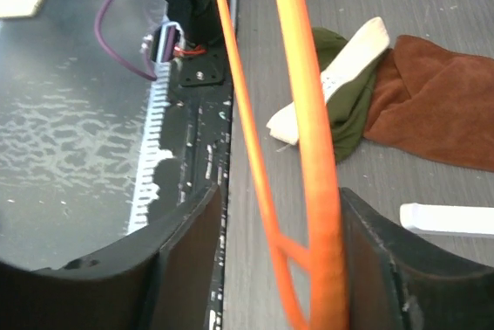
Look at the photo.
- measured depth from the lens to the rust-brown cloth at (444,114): 43 cm
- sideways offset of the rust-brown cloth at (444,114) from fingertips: right: 19 cm
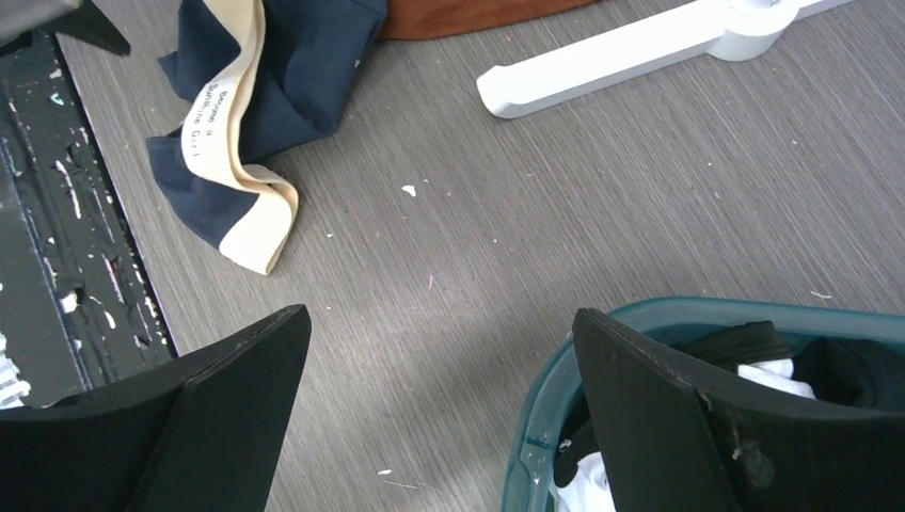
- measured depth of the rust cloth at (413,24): 32 cm
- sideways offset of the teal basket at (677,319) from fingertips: right: 11 cm
